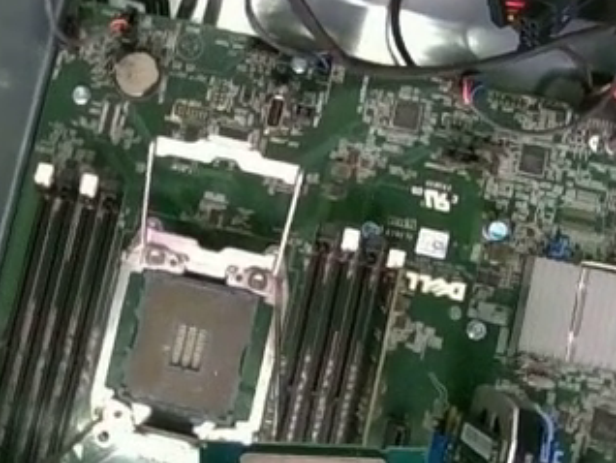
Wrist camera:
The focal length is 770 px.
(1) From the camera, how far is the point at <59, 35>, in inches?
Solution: approximately 12.5 inches
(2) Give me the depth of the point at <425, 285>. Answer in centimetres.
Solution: approximately 35.1 centimetres
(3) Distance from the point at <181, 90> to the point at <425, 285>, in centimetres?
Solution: approximately 13.9 centimetres
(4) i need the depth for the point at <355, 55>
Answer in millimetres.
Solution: approximately 359 millimetres
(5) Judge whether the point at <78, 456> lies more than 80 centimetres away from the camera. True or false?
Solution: false
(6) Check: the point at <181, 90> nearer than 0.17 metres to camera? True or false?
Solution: false
